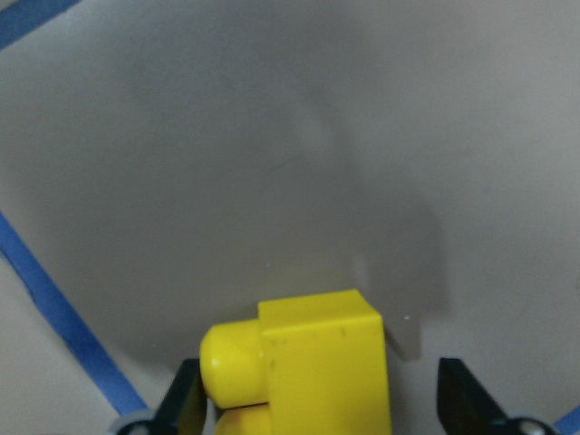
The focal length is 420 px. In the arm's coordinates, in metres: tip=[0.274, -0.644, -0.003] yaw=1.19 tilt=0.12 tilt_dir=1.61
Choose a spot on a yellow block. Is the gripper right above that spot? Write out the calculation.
Yellow block: at (311, 358)
Going straight down, the gripper lands at: (325, 369)
Error right in the image ~ -0.010 m
Error up in the image ~ 0.017 m
Image right, in the arm's axes = (cos(yaw), sin(yaw)) = (cos(1.19), sin(1.19)) = (0.372, 0.928)
Image up, in the arm's axes = (-sin(yaw), cos(yaw)) = (-0.928, 0.372)
Move = error right * image right + error up * image up = -0.010 * (0.372, 0.928) + 0.017 * (-0.928, 0.372) = (-0.019, -0.003) m
New position = tip + move = (0.274, -0.644) + (-0.019, -0.003) = (0.255, -0.647) m
Distance to move = sqrt((-0.019)**2 + (-0.003)**2) = 0.019 m
Lined up (within 0.02 m)? 0.019 < 0.02, so yes
